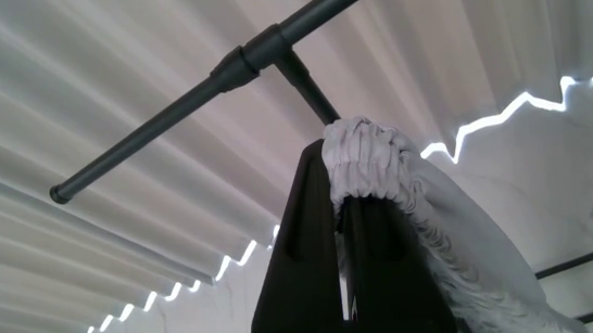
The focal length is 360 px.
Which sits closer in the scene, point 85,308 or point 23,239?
point 23,239

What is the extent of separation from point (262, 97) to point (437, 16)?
611mm

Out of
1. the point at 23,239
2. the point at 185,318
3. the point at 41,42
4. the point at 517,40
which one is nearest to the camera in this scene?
the point at 41,42

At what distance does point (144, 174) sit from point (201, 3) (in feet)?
2.192

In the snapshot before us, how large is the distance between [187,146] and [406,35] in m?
0.840

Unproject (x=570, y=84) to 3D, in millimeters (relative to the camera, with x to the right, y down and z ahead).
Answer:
(1045, -315, 1315)

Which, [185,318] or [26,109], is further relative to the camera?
[185,318]

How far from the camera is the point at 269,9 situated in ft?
3.262

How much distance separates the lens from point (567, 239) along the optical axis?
3.518 feet

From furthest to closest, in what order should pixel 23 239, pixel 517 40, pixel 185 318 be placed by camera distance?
pixel 185 318 > pixel 23 239 > pixel 517 40

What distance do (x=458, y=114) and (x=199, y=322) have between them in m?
1.520

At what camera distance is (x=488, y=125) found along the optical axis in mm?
1421

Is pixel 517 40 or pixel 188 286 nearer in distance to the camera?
pixel 517 40

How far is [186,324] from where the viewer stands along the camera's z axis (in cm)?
176.9

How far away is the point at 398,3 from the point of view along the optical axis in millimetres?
1056

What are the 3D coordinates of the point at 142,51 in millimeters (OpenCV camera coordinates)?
(-433, -326, 993)

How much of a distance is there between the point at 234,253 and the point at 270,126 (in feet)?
2.596

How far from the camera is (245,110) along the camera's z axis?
121.1cm

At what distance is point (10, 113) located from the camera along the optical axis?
1.046 m

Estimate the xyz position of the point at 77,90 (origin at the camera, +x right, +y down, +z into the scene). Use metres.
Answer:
(-0.643, -0.224, 1.037)

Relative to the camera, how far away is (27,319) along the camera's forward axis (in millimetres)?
1865

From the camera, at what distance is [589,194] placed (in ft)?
3.602

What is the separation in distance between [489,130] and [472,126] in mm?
63
